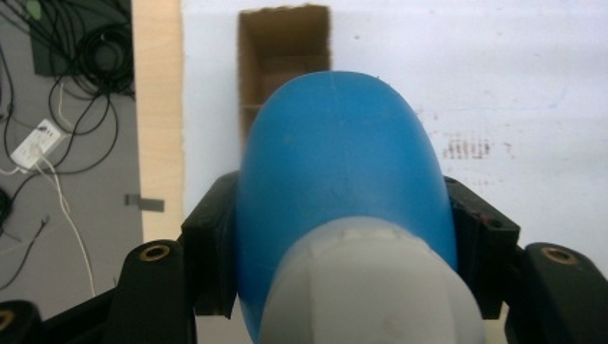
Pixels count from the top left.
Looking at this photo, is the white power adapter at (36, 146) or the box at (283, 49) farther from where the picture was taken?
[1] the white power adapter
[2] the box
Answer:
1
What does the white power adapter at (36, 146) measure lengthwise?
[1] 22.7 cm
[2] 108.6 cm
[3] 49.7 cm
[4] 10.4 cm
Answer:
1
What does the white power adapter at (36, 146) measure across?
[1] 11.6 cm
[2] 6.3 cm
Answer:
1
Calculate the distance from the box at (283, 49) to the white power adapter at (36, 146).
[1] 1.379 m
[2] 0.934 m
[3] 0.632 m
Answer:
1
